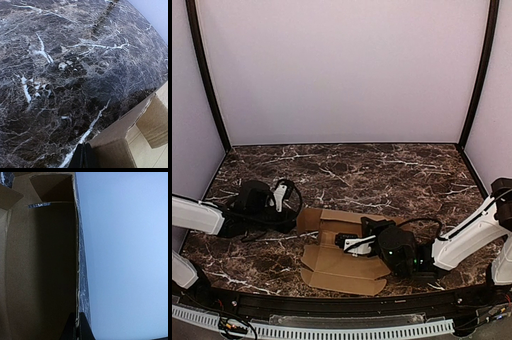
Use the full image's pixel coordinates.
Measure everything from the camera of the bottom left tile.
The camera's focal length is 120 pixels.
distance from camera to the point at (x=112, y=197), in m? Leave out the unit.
0.597
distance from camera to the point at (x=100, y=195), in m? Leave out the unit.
0.611
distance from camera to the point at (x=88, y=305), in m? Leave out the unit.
0.583
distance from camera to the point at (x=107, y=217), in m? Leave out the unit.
0.609
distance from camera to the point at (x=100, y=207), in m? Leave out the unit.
0.614
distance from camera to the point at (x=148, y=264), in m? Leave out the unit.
0.573
